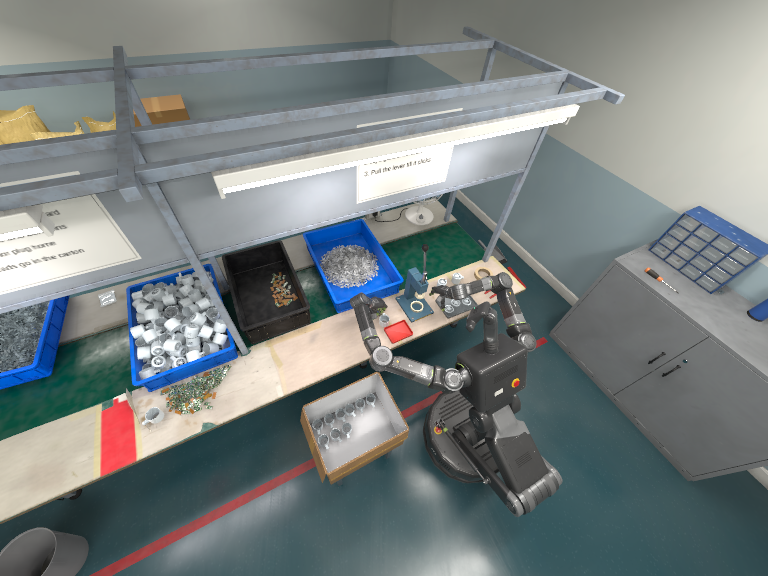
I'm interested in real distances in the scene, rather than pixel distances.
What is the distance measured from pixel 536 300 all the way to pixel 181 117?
12.782 ft

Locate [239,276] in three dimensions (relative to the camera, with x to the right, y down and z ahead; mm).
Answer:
(-847, -67, 1884)

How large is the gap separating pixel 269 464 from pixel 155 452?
805mm

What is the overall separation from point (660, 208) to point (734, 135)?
48.8 centimetres

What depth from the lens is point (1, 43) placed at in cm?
264.7

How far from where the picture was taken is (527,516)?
1.865 meters

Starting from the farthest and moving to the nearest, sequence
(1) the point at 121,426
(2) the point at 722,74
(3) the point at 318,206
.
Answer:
(2) the point at 722,74 > (1) the point at 121,426 > (3) the point at 318,206

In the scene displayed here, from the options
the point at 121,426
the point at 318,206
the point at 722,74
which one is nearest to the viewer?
the point at 318,206

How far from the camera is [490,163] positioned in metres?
1.449

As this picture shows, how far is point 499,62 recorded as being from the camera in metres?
2.765

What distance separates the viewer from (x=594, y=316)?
2240 mm

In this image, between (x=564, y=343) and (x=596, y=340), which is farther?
(x=564, y=343)

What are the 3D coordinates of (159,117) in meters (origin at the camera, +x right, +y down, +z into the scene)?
(-2.205, -1.675, 3.160)

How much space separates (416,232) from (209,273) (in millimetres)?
1316

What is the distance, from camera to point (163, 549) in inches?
65.66

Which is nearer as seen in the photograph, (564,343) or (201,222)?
(201,222)

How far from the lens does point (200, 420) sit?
4.513 feet

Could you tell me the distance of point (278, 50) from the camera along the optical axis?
3.558 metres

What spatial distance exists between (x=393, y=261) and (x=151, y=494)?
192.9cm

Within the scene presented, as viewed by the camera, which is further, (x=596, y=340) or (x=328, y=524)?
(x=596, y=340)

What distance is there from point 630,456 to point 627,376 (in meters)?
0.514

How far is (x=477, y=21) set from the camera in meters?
2.827

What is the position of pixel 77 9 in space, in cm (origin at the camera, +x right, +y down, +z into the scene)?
(-257.9, -234.4, 270.7)
